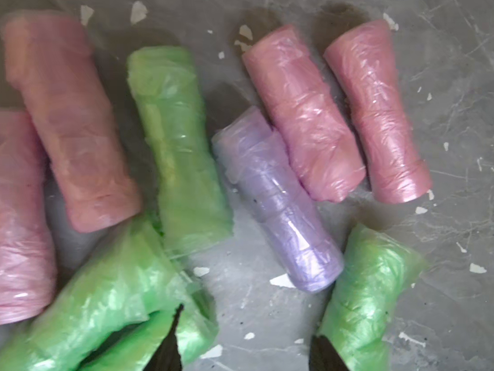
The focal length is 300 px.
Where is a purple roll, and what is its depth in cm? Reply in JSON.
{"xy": [249, 147], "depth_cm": 16.5}
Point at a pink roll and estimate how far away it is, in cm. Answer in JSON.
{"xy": [359, 55], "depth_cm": 17.2}
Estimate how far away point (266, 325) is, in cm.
21.0
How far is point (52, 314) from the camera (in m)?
0.16
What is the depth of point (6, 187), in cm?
14.5
